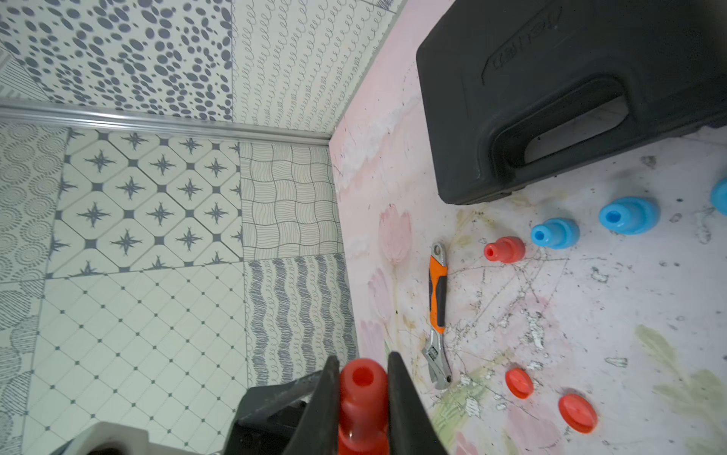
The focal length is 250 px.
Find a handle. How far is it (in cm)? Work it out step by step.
Pixel: (437, 270)
Edge pixels: (435, 330), (438, 262)
Span in pixels = √((438 - 435)² + (330 - 262)²) = 68 px
Physical span ≈ 9.4 cm
Depth = focal length × physical span / span in pixels = 250 × 9.4 / 68 = 34.6 cm
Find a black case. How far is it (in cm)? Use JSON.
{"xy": [521, 63], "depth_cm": 19.8}
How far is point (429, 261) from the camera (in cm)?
39.5
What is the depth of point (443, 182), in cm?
28.0
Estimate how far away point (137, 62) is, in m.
0.480
